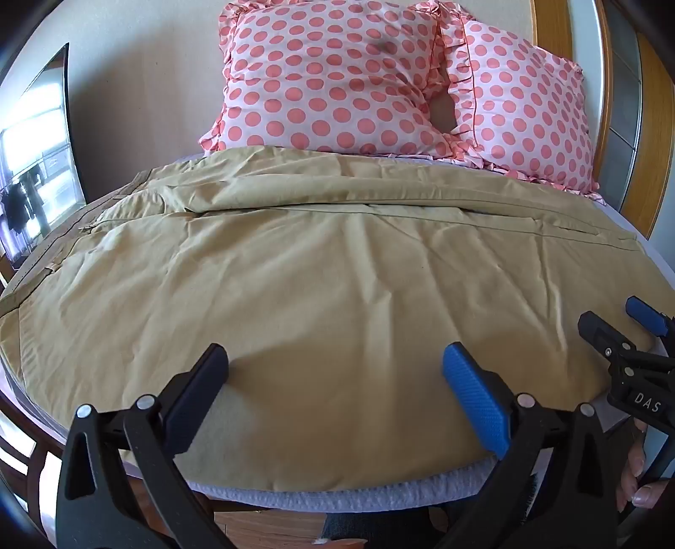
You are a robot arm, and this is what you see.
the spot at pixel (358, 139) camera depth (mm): 364
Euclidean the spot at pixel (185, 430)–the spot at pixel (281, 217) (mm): 182
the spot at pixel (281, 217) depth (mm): 214
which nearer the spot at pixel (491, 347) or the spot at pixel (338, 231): spot at pixel (491, 347)
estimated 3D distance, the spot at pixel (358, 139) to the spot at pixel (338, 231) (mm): 249
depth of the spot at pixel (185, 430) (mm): 61
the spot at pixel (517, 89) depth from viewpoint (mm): 300
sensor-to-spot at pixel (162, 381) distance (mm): 96
